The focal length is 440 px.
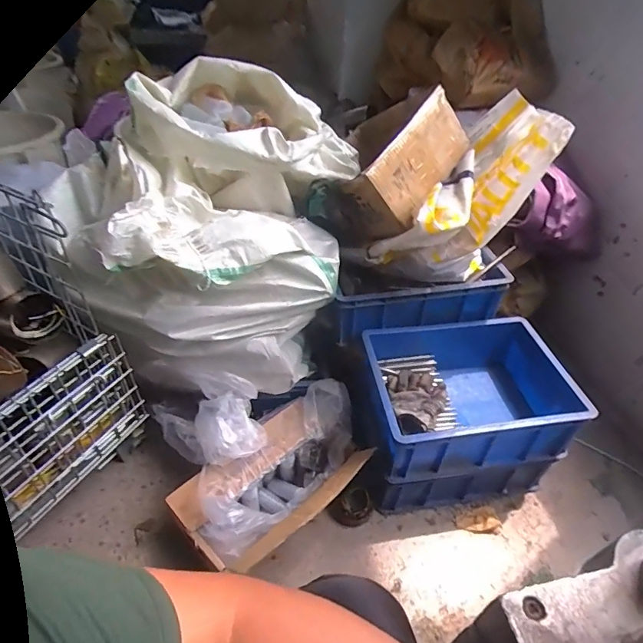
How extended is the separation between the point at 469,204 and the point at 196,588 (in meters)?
0.764

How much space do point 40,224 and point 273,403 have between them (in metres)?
0.599

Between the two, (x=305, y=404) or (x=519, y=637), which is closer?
(x=519, y=637)

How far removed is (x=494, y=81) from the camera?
120.1cm

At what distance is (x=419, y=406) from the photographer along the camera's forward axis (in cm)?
91.3

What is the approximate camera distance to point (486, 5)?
1.292 m

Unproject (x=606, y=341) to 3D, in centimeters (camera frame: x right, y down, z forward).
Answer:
(79.1, 5.6, 121.6)

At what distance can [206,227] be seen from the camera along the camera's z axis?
79.3 cm

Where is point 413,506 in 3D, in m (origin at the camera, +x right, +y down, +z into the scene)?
(0.199, 0.401, 0.949)

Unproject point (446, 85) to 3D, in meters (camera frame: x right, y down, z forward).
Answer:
(0.343, -0.649, 1.207)

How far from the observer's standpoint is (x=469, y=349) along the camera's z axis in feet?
3.415

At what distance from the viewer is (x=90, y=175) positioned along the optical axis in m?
0.806

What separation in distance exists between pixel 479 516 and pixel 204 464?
59.2 centimetres

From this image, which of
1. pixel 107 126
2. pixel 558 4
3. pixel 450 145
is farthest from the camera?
pixel 107 126

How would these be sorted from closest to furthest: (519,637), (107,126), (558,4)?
(519,637), (558,4), (107,126)

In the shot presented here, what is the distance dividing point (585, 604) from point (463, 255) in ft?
2.037

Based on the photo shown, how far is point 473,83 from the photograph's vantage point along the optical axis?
120.5cm

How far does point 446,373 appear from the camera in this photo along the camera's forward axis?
106.0cm

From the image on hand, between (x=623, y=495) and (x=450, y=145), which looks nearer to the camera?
(x=450, y=145)

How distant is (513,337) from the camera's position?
1.032 meters

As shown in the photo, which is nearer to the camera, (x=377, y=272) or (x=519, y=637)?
(x=519, y=637)

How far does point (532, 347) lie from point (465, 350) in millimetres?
154

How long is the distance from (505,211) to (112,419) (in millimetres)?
868
